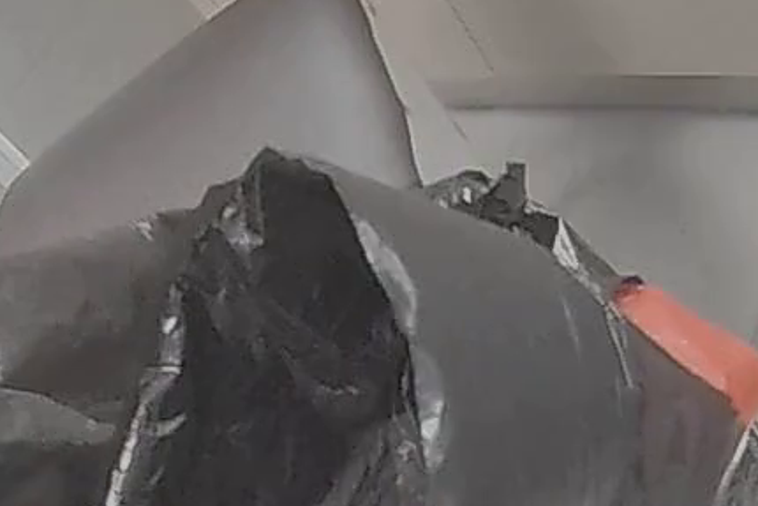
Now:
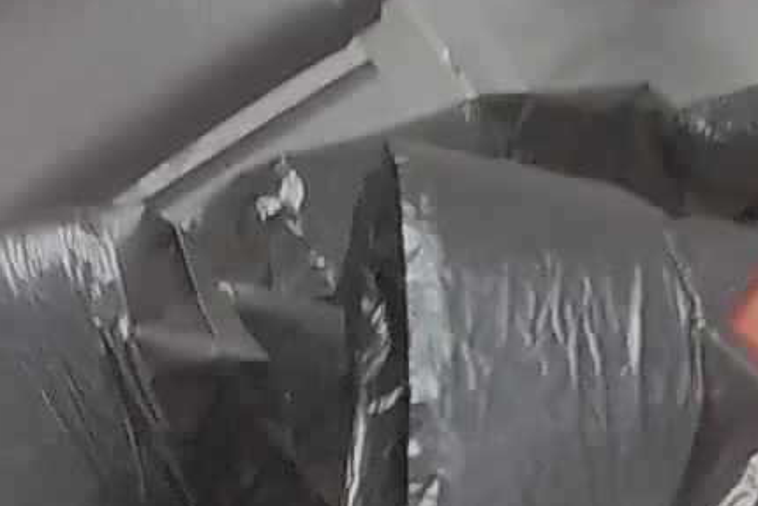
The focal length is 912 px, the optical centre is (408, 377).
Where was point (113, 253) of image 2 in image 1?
moved
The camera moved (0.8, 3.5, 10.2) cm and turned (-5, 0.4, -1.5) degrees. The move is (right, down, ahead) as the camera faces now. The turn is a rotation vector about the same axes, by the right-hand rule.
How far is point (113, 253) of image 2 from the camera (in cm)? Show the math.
In image 1: it moved, so can't triangulate
Depth by eye ≈ 12.5 cm
